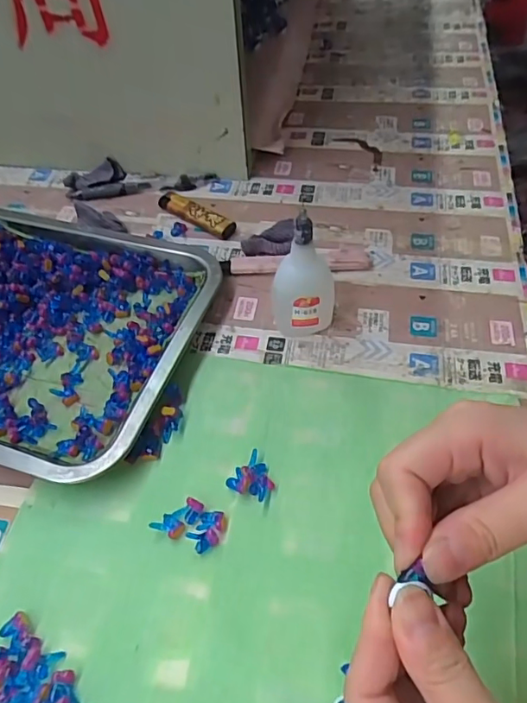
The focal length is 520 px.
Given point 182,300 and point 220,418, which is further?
point 182,300

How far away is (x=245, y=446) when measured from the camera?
33.2cm

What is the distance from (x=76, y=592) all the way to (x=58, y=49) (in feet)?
1.430

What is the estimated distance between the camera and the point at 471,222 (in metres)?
0.461

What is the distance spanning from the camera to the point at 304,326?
1.264 ft

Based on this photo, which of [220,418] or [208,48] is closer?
[220,418]

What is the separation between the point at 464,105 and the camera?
0.586 metres

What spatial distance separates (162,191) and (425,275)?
0.866 feet

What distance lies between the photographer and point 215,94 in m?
0.456

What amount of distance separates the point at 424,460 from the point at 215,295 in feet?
0.845

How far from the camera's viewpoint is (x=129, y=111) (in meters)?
0.484

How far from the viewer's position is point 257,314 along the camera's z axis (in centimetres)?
40.7

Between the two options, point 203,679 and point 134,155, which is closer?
point 203,679

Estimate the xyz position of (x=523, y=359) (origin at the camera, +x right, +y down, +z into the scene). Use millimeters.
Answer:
(182, 6, 367)

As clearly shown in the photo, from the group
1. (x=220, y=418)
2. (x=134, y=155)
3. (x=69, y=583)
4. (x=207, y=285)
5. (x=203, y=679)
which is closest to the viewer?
(x=203, y=679)

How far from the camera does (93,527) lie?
12.02 inches

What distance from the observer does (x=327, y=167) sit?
0.526 meters

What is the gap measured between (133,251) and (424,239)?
247 millimetres

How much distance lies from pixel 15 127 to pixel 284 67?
331 millimetres

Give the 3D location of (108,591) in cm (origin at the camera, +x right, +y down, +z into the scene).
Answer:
(-8.4, 13.0, 28.5)

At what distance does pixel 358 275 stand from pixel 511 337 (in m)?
0.123

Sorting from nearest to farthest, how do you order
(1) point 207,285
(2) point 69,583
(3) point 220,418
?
(2) point 69,583, (3) point 220,418, (1) point 207,285

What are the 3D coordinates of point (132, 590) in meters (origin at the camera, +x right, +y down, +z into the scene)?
(-0.071, 0.130, 0.284)
